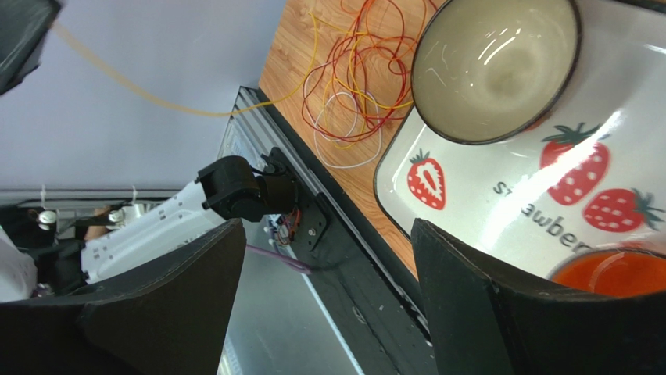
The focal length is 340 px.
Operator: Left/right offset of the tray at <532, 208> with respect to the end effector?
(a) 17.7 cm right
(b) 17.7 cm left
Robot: (a)
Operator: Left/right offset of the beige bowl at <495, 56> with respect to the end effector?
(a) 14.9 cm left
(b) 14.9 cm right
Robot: (b)
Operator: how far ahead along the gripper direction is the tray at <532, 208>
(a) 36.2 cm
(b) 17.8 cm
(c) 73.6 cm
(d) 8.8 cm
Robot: (d)
